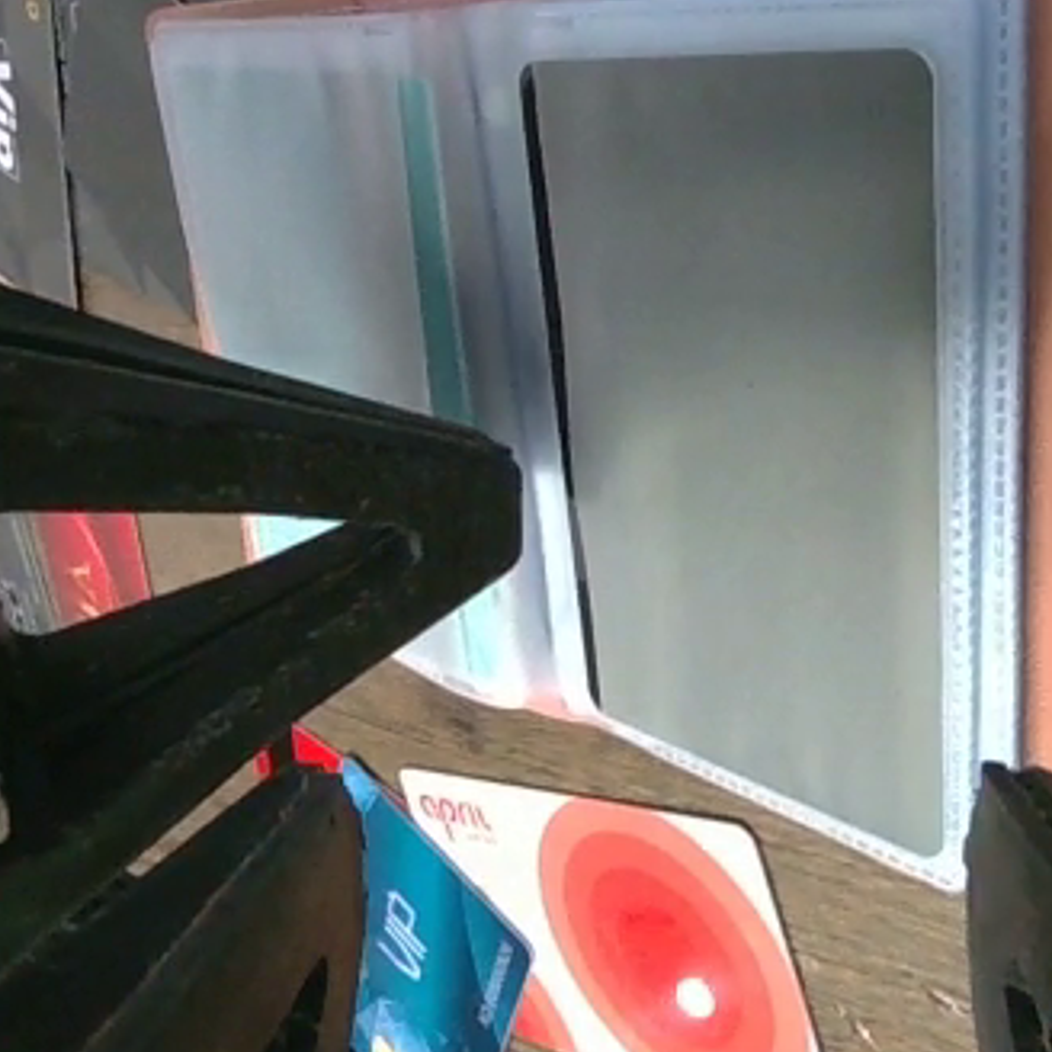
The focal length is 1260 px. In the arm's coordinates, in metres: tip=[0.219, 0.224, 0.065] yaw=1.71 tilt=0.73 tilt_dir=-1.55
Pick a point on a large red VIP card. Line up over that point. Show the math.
Large red VIP card: at (646, 915)
Where the gripper would land: (958, 614)
Offset right in the picture ≈ -0.051 m
Offset up in the picture ≈ -0.078 m
Picture right, in the arm's axes = (cos(yaw), sin(yaw)) = (cos(1.71), sin(1.71)) = (-0.139, 0.990)
Picture up, in the arm's axes = (-sin(yaw), cos(yaw)) = (-0.990, -0.139)
Move = offset right × picture right + offset up × picture up = -0.051 × (-0.139, 0.990) + (-0.078) × (-0.990, -0.139) = (0.084, -0.040) m
Goal = tip + move = (0.219, 0.224) + (0.084, -0.040) = (0.303, 0.184) m
Length of the move = √(0.084² + (-0.040)²) = 0.093 m
Already lined up (within 0.02 m)? 0.093 ≥ 0.02, so no
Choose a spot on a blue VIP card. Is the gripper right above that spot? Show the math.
Blue VIP card: at (447, 967)
Where the gripper would land: (958, 614)
Offset right in the picture ≈ -0.102 m
Offset up in the picture ≈ -0.122 m
Picture right, in the arm's axes = (cos(yaw), sin(yaw)) = (cos(1.71), sin(1.71)) = (-0.139, 0.990)
Picture up, in the arm's axes = (-sin(yaw), cos(yaw)) = (-0.990, -0.139)
Move = offset right × picture right + offset up × picture up = -0.102 × (-0.139, 0.990) + (-0.122) × (-0.990, -0.139) = (0.135, -0.084) m
Goal = tip + move = (0.219, 0.224) + (0.135, -0.084) = (0.354, 0.140) m
Length of the move = √(0.135² + (-0.084)²) = 0.159 m
Lined up (within 0.02 m)? 0.159 ≥ 0.02, so no
